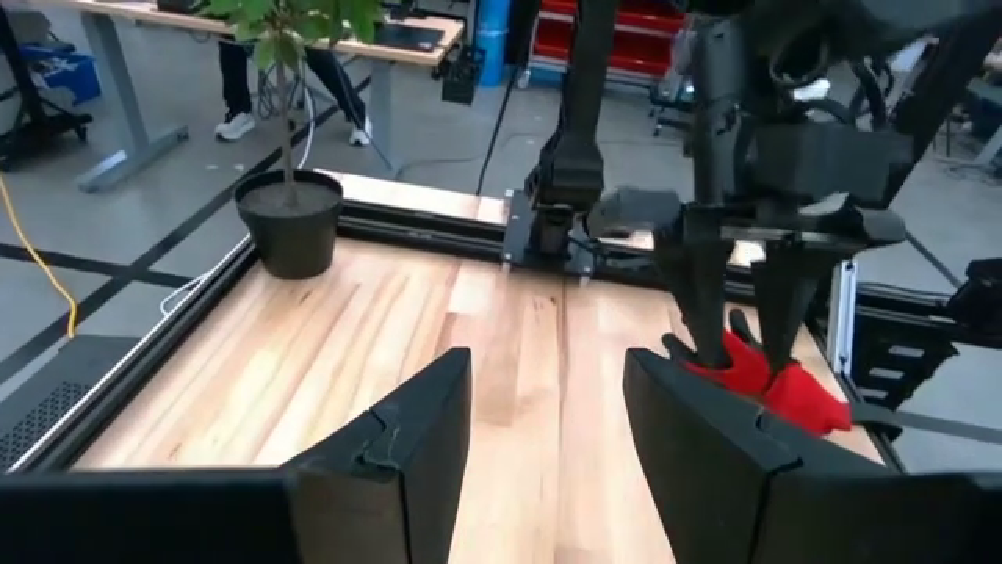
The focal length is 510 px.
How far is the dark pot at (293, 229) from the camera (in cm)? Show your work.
Real size ≈ 9.6 cm
Edges: (246, 224), (335, 224)
Apparent size = 335 - 246 = 89 px
Distance = focal length × real size / apparent size = 510 × 9.6 / 89 = 55.0 cm
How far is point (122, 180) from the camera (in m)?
2.304
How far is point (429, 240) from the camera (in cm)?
70.1
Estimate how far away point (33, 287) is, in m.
1.696
